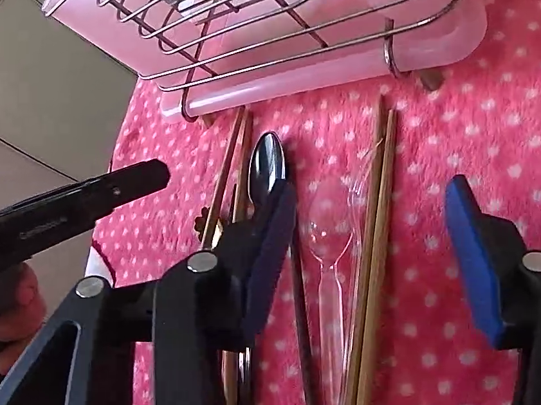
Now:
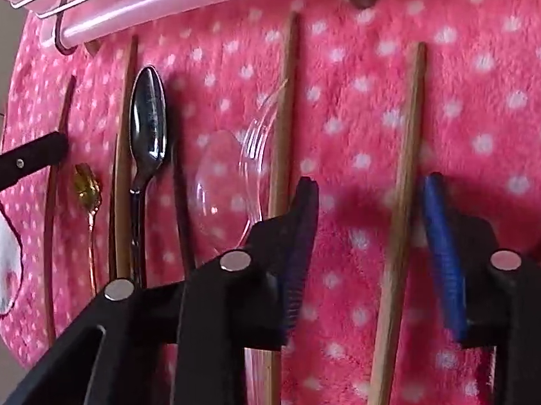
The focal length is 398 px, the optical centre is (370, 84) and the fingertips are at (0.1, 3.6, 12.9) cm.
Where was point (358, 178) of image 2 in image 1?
[432, 201]
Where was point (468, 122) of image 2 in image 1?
[504, 158]
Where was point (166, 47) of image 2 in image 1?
[281, 120]
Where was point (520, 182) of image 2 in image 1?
[539, 194]
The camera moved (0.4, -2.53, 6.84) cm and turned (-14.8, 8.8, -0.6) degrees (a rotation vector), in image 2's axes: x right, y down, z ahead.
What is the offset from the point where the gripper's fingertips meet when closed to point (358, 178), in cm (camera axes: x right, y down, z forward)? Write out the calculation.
In image 1: (432, 201)
Lens distortion: small
With the camera's turn undone = (432, 201) rotated by (14.8, -8.8, 0.6) degrees = (368, 94)
Parallax in y = 94 - 178 = -84 px
Pixels from centre = 94 - 84 = 10 px
Depth = (focal length × move down - pixels from centre × move ahead) / parallax = (398 × (-2.53) - 10 × 6.84) / (-84) = (-1006.94 - 68.4) / (-84) = -1075.34 / (-84) = 12.8 cm
Right of the camera = (x - centre x) × depth / focal length = (358 - 370) × 12.8 / 398 = -0.4 cm
Down from the camera = (y - centre y) × depth / focal length = (178 - 84) × 12.8 / 398 = 3.0 cm
From the fingertips = (right, down, depth) - fingertips = (-0.4, 3.0, 12.8) - (0.1, 3.6, 12.9) = (-0.5, -0.6, -0.1) cm
Would the fingertips close on that exact spot? yes
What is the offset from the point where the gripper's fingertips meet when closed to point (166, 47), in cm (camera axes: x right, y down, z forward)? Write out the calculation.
In image 1: (281, 120)
Lens distortion: too large to triangulate
Estimated depth ≈ 18.9 cm
Right of the camera ≈ -10.7 cm
Down from the camera ≈ -1.9 cm
From the fingertips = (right, down, depth) - fingertips = (-10.7, -1.9, 18.9) - (0.1, 3.6, 12.9) = (-10.8, -5.5, 6.0) cm
Would the fingertips close on that exact spot? no
